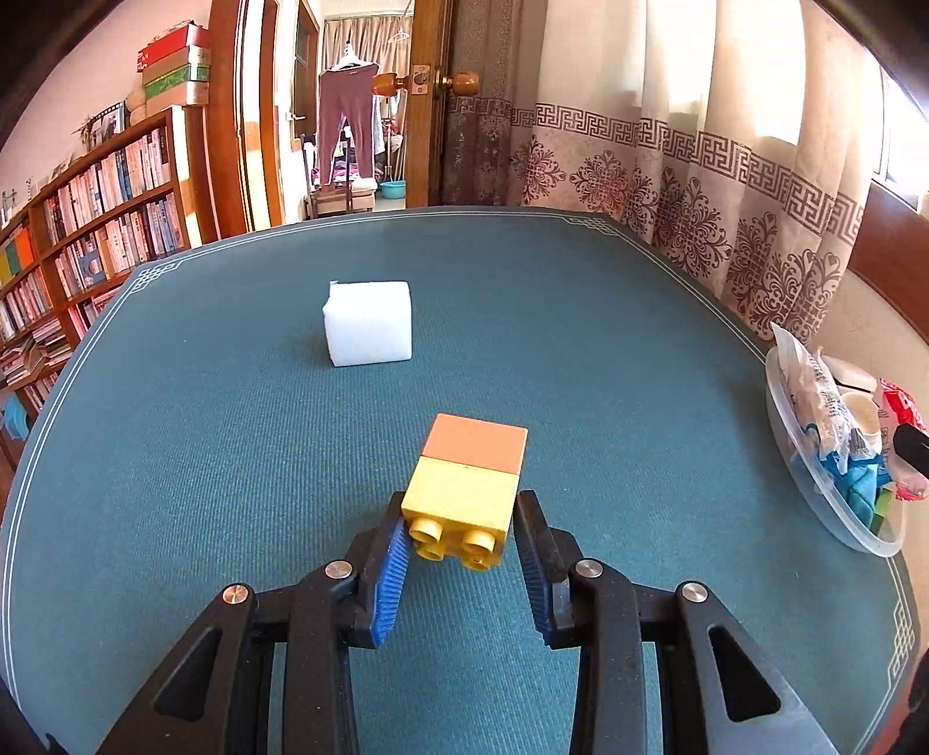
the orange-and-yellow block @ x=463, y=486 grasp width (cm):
3
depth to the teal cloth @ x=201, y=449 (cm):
17
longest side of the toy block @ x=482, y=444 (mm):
31
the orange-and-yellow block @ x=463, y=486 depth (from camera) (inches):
4
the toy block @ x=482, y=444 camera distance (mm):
115
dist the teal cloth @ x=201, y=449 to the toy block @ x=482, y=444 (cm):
17
